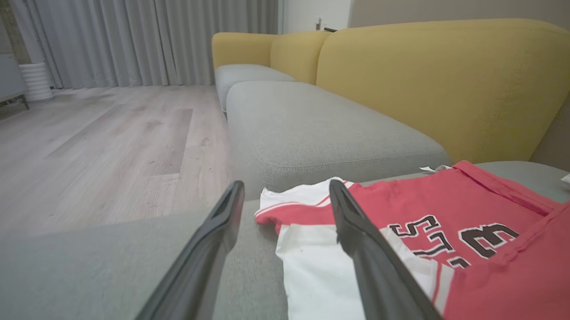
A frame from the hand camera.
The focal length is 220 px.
**Question:** Please report the distance between the lens and the garment located at (424, 200).
[a] 49.0cm
[b] 28.9cm
**Answer:** b

**Question:** Quick sanity check: the spot at (264, 265) more than 13cm out from the camera?
[a] Yes
[b] No
**Answer:** a

**Question:** Which one is less deep in the scene, the spot at (440, 39) or the spot at (439, 220)?
[a] the spot at (440, 39)
[b] the spot at (439, 220)
**Answer:** b

